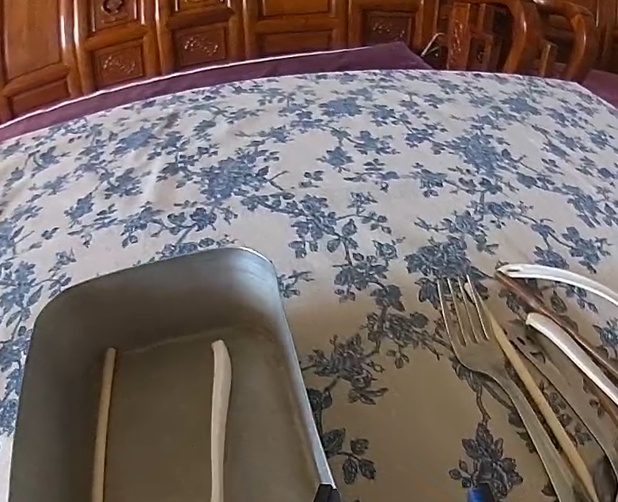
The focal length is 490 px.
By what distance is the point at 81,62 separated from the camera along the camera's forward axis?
1.149 m

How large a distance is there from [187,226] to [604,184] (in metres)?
0.377

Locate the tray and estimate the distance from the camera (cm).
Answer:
(43, 409), 18.9 cm

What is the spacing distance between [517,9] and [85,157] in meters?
0.707

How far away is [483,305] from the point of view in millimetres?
272

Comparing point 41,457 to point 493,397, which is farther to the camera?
point 493,397

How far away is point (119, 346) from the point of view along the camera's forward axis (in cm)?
25.5

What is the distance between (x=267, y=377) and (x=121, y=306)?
0.283 ft

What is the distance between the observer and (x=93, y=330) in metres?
0.243

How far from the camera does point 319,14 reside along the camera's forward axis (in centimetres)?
119.6

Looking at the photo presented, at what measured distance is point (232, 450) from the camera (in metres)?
0.206

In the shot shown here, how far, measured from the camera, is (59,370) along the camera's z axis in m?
0.217

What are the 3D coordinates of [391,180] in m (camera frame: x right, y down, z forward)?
(0.064, -0.059, 0.390)

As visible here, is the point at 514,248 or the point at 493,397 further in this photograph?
the point at 514,248

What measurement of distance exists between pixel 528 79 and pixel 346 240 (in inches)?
21.40

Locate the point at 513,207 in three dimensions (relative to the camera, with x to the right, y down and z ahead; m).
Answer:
(0.159, -0.040, 0.364)

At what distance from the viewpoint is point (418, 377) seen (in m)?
0.235

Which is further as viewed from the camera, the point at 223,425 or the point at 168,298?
the point at 168,298
